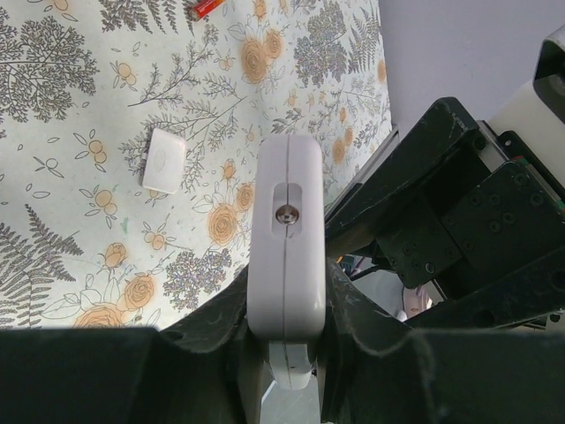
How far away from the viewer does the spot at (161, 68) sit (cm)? 30.8 centimetres
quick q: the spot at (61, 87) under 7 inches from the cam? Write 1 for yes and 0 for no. 0
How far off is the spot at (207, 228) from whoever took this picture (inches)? 14.5 inches
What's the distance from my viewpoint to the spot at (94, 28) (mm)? 262 millimetres
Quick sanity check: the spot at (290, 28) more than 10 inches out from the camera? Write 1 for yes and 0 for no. 1
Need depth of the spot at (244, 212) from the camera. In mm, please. 410 millimetres
